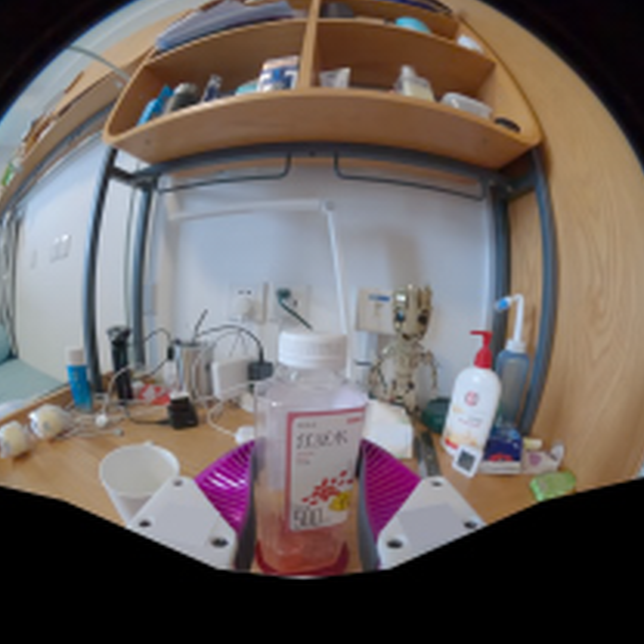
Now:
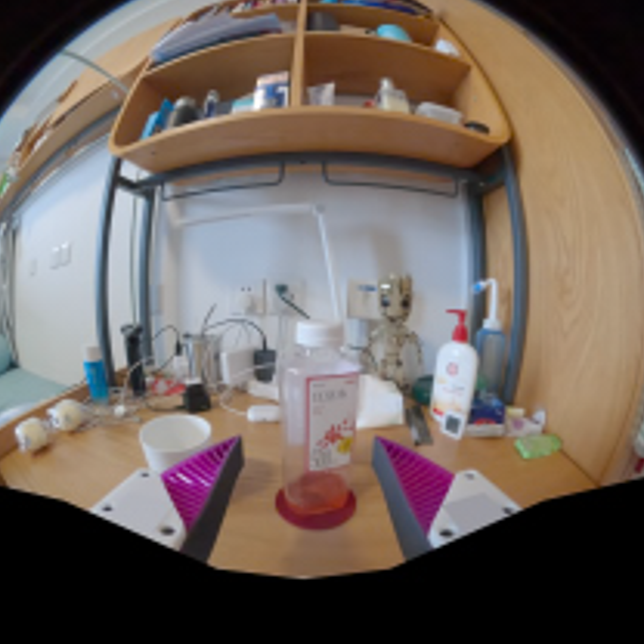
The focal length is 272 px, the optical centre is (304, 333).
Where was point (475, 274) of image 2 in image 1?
[497, 287]
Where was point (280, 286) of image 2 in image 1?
[282, 291]
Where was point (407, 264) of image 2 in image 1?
[425, 273]
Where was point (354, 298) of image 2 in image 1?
[364, 309]
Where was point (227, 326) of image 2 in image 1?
[222, 333]
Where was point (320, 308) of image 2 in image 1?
[325, 317]
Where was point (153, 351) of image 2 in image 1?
[144, 354]
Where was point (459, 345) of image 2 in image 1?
[481, 371]
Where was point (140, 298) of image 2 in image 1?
[133, 297]
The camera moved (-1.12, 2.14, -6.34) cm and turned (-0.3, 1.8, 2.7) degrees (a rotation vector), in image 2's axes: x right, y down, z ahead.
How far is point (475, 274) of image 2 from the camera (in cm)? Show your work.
In image 1: (497, 287)
Lens distortion: too large to triangulate
Depth by eye ≈ 55.2 cm
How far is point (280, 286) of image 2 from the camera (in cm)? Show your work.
In image 1: (282, 291)
Lens distortion: small
Corrected for the turn = (282, 291) rotated by (0.3, -1.8, -2.7) degrees = (271, 291)
Disparity in x = 271 − 280 = -9 px, too small to triangulate
Depth by eye ≈ 61.3 cm
